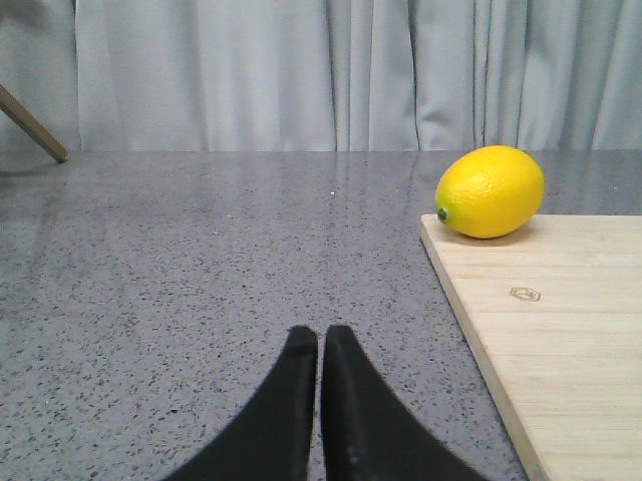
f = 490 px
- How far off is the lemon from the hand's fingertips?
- Right now, the lemon is 10.4 inches from the gripper tips.
